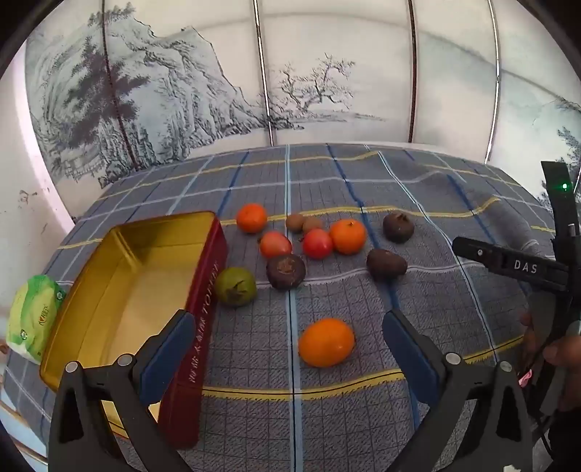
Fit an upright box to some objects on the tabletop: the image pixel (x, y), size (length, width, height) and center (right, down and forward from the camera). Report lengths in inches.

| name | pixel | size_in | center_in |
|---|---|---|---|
| orange fruit | [326, 342] | [1.5, 1.2, 1.3] | [1.0, 3.2, 5.8] |
| green fruit | [234, 287] | [1.4, 1.0, 1.3] | [-1.9, 1.9, 7.6] |
| dark brown avocado | [382, 264] | [1.6, 0.9, 1.1] | [3.6, 1.3, 7.9] |
| red tomato | [317, 244] | [1.2, 0.8, 1.0] | [1.1, 0.5, 9.2] |

